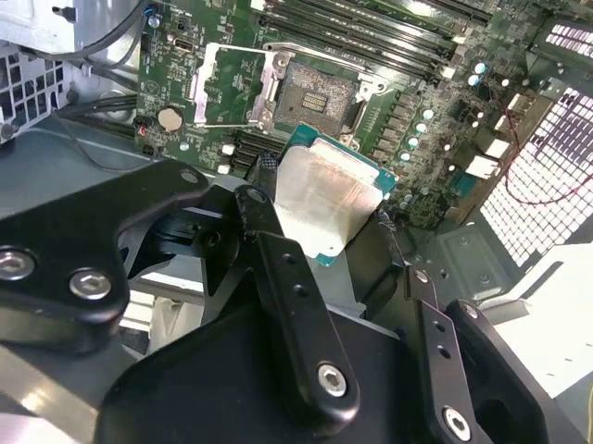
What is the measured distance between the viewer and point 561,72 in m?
0.26

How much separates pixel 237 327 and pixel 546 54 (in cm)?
30.9

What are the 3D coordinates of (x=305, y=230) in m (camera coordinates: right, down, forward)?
(0.004, 0.004, 0.153)

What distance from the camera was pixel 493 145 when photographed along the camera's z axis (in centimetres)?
29.4

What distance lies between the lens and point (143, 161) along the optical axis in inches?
12.90

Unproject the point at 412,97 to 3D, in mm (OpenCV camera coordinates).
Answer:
(97, -101, 301)

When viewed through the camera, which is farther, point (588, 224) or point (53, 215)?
point (588, 224)

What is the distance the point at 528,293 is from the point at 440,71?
6.72 inches

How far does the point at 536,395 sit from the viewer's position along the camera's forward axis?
8.6cm

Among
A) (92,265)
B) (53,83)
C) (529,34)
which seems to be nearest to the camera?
(92,265)

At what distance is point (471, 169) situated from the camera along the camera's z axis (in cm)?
30.6

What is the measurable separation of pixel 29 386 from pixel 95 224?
30 millimetres

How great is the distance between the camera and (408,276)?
115 millimetres

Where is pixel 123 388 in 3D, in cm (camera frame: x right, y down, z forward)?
(-2.5, 2.5, 5.4)

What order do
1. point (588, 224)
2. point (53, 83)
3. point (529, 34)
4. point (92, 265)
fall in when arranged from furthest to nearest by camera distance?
1. point (53, 83)
2. point (529, 34)
3. point (588, 224)
4. point (92, 265)

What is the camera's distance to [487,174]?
30.8 cm

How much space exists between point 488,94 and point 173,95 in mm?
257

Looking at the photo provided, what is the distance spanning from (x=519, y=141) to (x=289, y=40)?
198 millimetres

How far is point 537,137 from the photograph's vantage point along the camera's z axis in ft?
0.90

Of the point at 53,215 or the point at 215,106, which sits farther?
the point at 215,106

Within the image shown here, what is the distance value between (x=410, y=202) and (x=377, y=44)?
0.15 m

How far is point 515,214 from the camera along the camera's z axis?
0.28 meters

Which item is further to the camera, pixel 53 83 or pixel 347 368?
pixel 53 83
